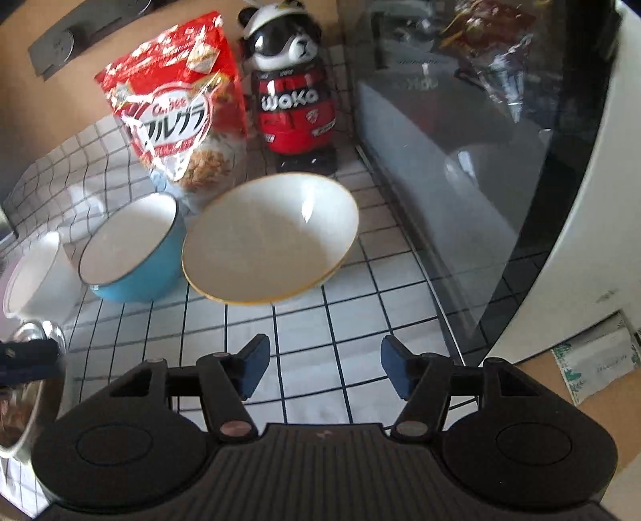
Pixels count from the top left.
- Distance from camera: which is greater, the red-and-black bear-shaped container @ (293,89) or point (107,171)?
(1) point (107,171)
(2) the red-and-black bear-shaped container @ (293,89)
- 1
- Tell me if point (97,372) is farther away than point (576,233).
(1) No
(2) Yes
- 2
- For point (237,412) and point (159,120), whose distance to the camera is larger?
(1) point (237,412)
(2) point (159,120)
- 2
- From the camera, how far is point (224,123)?
(1) 16.3 cm
(2) 62.2 cm
(3) 121.6 cm
(4) 31.8 cm
- 4
